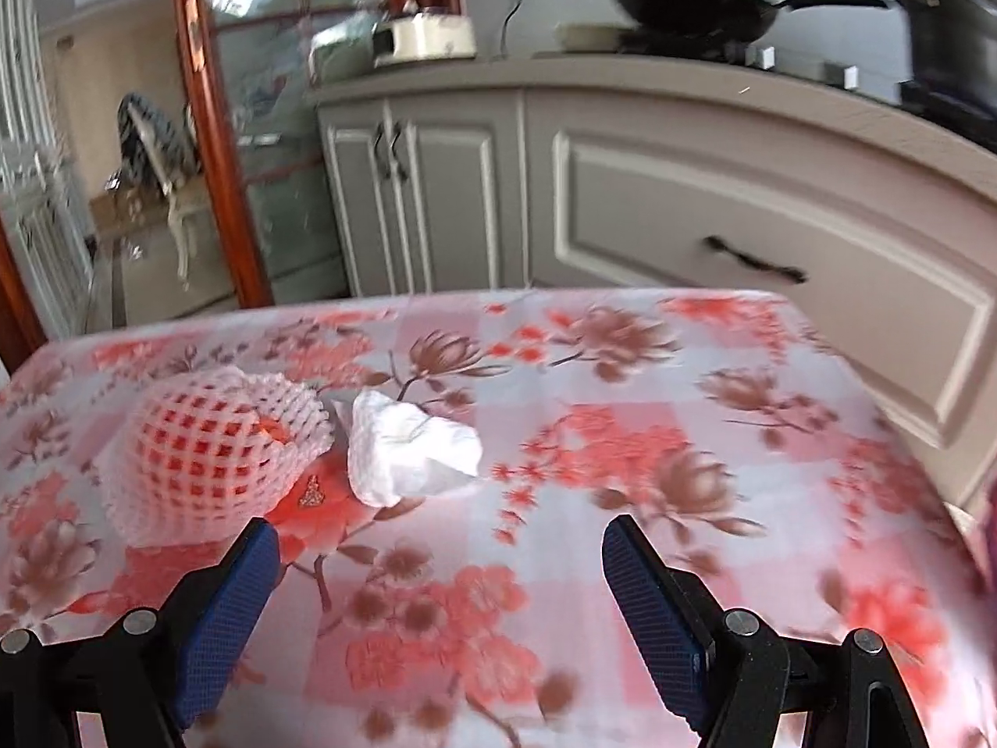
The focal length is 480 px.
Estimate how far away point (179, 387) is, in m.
0.18
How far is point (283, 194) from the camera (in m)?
1.38
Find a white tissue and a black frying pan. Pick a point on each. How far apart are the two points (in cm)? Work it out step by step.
White tissue: at (400, 450), depth ~ 20.1 cm
Black frying pan: at (661, 12), depth ~ 51.2 cm
Difference across the image ~ 72.6 cm
Depth difference = 51.2 - 20.1 = 31.1 cm
Distance = sqrt(difference across the image**2 + depth difference**2) = sqrt(72.6**2 + 31.1**2) = 79.0 cm
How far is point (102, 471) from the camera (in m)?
0.19
